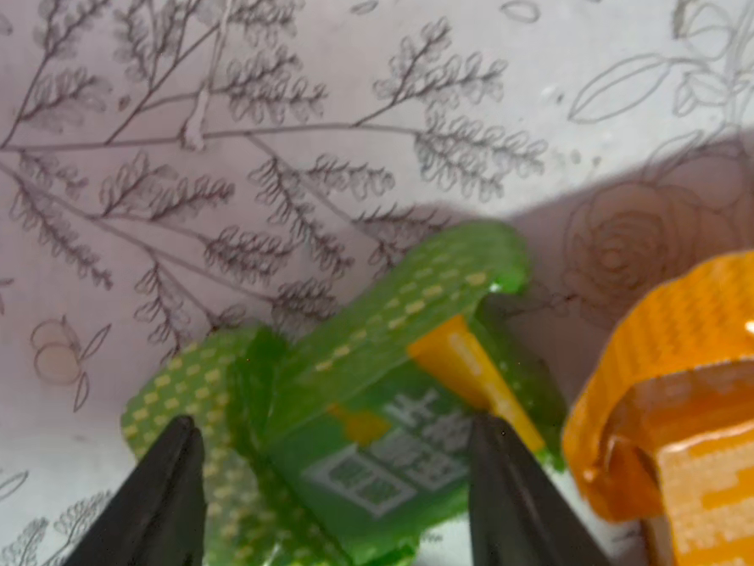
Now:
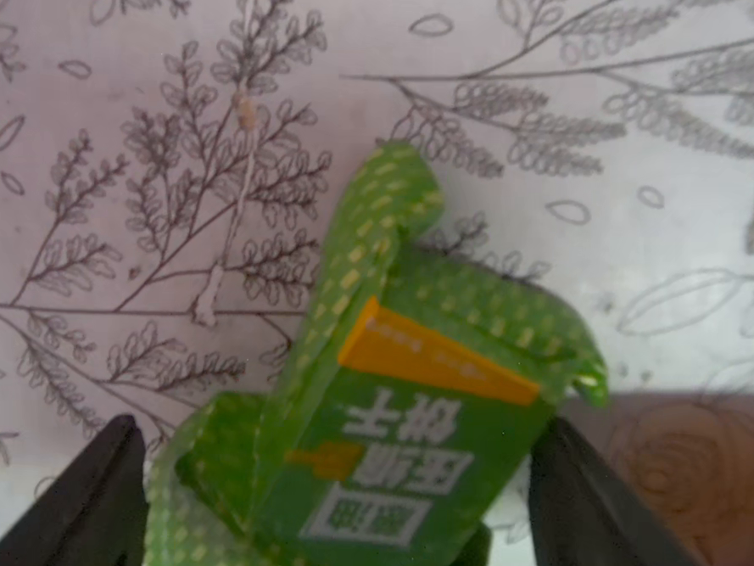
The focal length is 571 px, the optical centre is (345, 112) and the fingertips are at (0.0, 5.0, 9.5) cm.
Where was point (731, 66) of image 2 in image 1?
out of view
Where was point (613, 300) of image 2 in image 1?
[563, 92]
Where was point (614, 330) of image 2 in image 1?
[565, 119]
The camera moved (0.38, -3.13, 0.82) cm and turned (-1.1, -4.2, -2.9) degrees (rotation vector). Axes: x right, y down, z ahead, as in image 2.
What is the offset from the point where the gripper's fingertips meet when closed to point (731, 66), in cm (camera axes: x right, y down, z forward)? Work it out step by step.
Match in image 1: out of view, so can't triangulate
Estimated depth ~ 8.3 cm
Right of the camera = (x - centre x) * depth / focal length = (731 - 345) * 8.3 / 571 = 5.6 cm
Down from the camera = (y - centre y) * depth / focal length = (66 - 112) * 8.3 / 571 = -0.7 cm
Offset = (right, down, depth) - fingertips = (5.6, -0.7, 8.3) - (0.0, 5.0, 9.5) = (5.6, -5.7, -1.2) cm
If I closed now, would that point be between the fingertips? no
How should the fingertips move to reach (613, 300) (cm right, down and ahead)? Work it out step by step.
Match in image 1: (563, 92)
Lens distortion: small
With the camera's turn undone = (563, 92) rotated by (1.1, 4.2, 2.9) degrees = (614, 93)
Parallax in y = 93 - 300 = -207 px
Pixels from centre = 93 - 112 = -19 px
Depth = (focal length * move down - pixels from centre * move ahead) / parallax = (571 * (-3.13) - (-19) * 0.82) / (-207) = (-1787.23 - (-15.58)) / (-207) = -1771.65 / (-207) = 8.6 cm
Right of the camera ~ 4.0 cm
Down from the camera ~ 2.6 cm
Offset = (right, down, depth) - fingertips = (4.0, 2.6, 8.6) - (0.0, 5.0, 9.5) = (4.0, -2.4, -0.9) cm
If I closed now, would that point be between the fingertips? no
